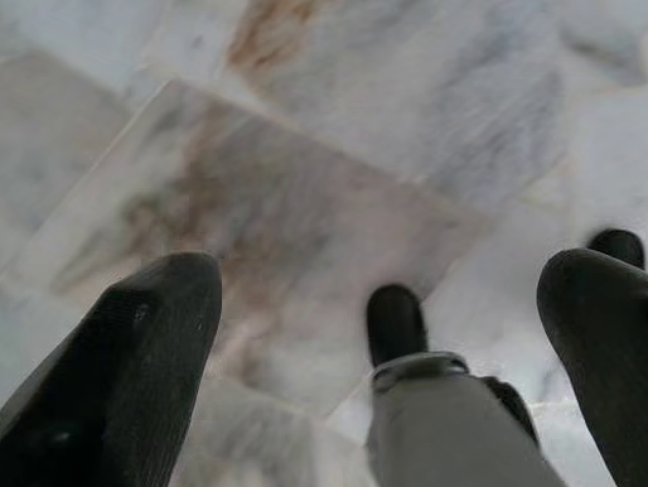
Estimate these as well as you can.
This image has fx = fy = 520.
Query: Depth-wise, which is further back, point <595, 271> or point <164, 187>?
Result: point <164, 187>
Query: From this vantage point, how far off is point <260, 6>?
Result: 64.1 cm
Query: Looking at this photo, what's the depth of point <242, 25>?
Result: 64.4 cm
